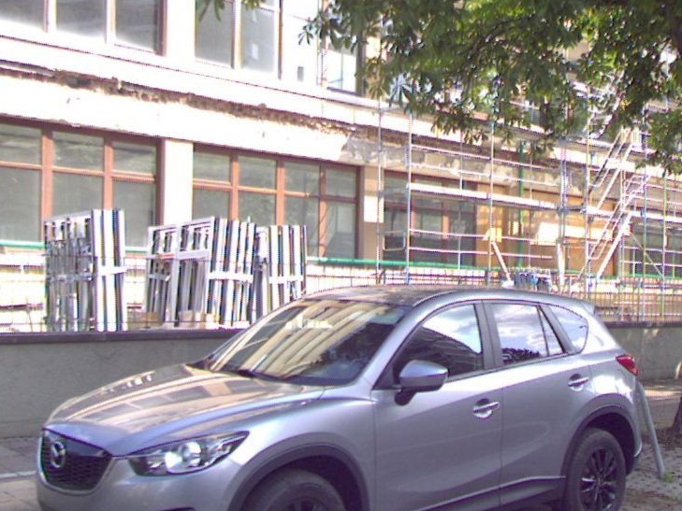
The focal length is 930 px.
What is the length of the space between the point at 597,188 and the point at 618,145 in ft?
9.75

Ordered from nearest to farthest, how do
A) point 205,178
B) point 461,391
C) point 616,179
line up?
point 461,391 → point 205,178 → point 616,179

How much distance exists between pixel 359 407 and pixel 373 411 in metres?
0.12

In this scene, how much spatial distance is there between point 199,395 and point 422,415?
1311 mm

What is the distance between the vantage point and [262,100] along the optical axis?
21770 mm

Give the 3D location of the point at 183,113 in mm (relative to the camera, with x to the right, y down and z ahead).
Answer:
(-3462, -2989, 20454)

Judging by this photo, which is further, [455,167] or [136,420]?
[455,167]

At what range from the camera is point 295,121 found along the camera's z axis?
22.6 meters

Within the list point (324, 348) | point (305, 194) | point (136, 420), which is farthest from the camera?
point (305, 194)

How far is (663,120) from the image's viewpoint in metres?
13.8

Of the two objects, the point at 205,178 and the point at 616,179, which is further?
the point at 616,179

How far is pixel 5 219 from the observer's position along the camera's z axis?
2390 cm

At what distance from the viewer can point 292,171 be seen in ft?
79.4

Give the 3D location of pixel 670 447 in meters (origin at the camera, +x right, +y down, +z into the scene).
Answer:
(3.13, 1.76, 8.80)

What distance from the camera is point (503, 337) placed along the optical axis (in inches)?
262

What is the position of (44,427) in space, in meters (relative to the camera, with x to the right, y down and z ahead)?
(-1.46, 0.81, 4.52)

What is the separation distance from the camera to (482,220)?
27.1m

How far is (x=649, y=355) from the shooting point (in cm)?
1577

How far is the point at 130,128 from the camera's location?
19.5 m

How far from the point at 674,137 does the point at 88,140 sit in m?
11.9

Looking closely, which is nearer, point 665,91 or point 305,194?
point 665,91

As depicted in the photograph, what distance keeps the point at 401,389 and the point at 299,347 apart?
1.06 meters

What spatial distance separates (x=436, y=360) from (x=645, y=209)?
93.9 feet
